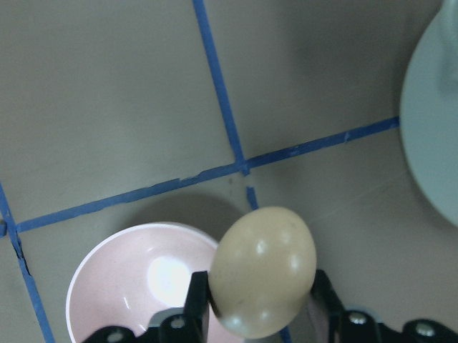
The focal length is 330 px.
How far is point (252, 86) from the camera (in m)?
0.298
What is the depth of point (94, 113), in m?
0.301
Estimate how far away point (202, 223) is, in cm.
31.4
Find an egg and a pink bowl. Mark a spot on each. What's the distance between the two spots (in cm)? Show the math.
Egg: at (261, 274), depth ~ 14.1 cm
Pink bowl: at (134, 276), depth ~ 29.2 cm
Gap across the image ~ 11.1 cm
Depth gap = 29.2 - 14.1 = 15.1 cm
Total distance = sqrt(gap across the image**2 + depth gap**2) = sqrt(11.1**2 + 15.1**2) = 18.7 cm
